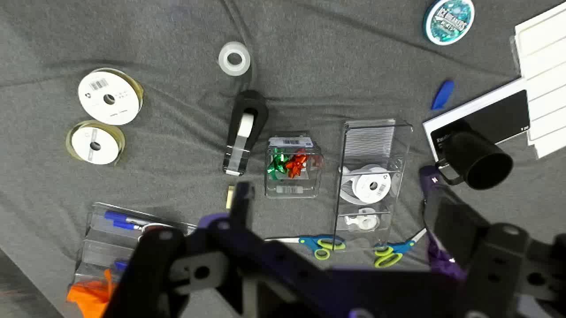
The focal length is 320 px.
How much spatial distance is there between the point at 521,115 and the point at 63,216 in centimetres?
99.8

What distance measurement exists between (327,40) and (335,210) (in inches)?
15.57

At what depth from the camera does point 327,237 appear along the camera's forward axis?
815 mm

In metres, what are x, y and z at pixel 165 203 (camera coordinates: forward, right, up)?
(0.731, -0.264, -0.096)

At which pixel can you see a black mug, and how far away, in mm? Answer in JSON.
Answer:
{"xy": [477, 159], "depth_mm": 567}

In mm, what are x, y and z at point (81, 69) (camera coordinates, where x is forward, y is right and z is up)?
(556, -345, 157)

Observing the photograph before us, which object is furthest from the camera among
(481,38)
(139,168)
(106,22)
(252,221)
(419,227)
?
(419,227)

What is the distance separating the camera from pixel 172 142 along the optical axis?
64.8cm

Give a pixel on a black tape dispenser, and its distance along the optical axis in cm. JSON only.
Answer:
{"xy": [245, 133], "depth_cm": 58.0}

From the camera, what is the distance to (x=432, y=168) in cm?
71.1

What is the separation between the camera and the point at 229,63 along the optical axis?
1.839 ft

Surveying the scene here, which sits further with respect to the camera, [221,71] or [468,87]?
[468,87]

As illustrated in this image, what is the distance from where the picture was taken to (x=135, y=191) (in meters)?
0.70

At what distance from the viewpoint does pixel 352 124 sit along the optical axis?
647 millimetres

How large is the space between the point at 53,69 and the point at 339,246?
0.71m

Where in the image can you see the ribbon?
(152, 227)

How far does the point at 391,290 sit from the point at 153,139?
62.7 centimetres

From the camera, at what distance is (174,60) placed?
55.8 centimetres

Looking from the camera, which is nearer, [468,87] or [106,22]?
[106,22]

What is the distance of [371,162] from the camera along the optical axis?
0.70m
